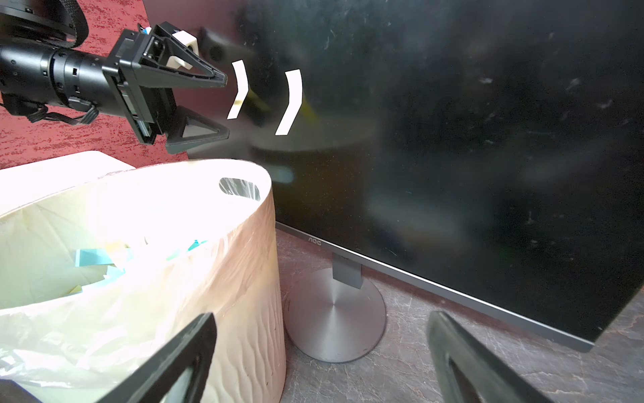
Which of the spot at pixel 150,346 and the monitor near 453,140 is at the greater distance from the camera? The monitor near 453,140
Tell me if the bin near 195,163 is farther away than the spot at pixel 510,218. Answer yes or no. Yes
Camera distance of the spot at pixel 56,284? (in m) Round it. 0.25 metres
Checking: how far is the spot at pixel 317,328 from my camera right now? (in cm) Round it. 41 centimetres
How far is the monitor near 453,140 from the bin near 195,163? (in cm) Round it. 34 centimetres
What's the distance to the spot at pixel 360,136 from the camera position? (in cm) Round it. 25 centimetres
